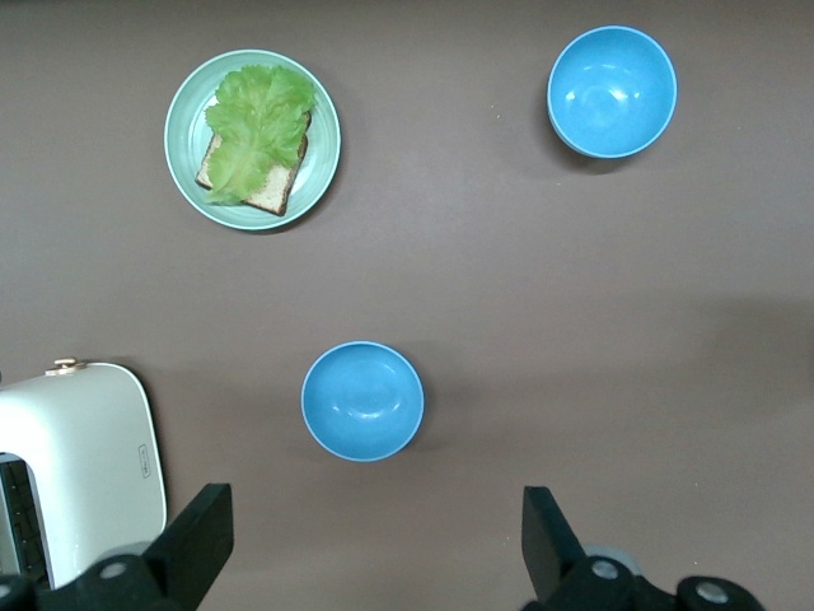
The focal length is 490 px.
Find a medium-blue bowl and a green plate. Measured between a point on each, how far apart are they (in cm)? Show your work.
Medium-blue bowl: pixel (612, 82), depth ≈ 54.8 cm
Green plate: pixel (187, 134), depth ≈ 56.0 cm
Gap across the image ≈ 48.4 cm
Depth gap = 56.0 - 54.8 = 1.2 cm
Distance = √(gap across the image² + depth gap²) = √(48.4² + 1.2²) = 48.4 cm
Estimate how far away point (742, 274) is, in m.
0.570
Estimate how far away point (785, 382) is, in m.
0.578
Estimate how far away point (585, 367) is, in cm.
58.3
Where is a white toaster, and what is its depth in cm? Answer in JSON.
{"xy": [83, 499], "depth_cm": 46.1}
